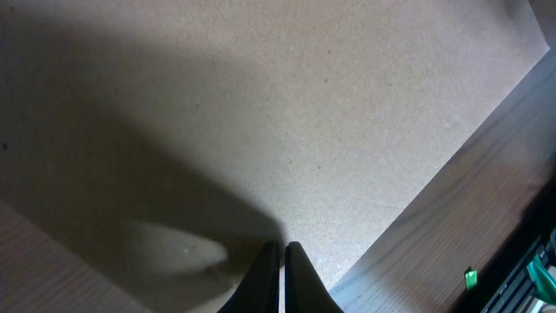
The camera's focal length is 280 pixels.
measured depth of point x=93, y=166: 72mm
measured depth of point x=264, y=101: 89mm
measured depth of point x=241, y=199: 89mm
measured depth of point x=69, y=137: 69mm
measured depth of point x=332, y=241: 104mm
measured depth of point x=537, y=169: 344mm
